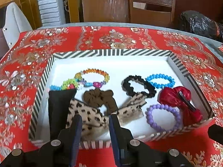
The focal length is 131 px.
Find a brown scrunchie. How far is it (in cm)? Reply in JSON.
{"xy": [100, 98], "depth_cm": 23.0}
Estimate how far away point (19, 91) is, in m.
0.28
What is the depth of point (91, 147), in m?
0.17
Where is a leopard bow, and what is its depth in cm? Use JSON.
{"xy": [94, 114], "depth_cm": 18.5}
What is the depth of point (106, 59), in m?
0.33
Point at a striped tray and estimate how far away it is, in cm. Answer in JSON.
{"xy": [118, 53], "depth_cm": 32.5}
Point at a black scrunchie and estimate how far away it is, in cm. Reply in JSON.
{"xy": [136, 85], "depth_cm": 27.7}
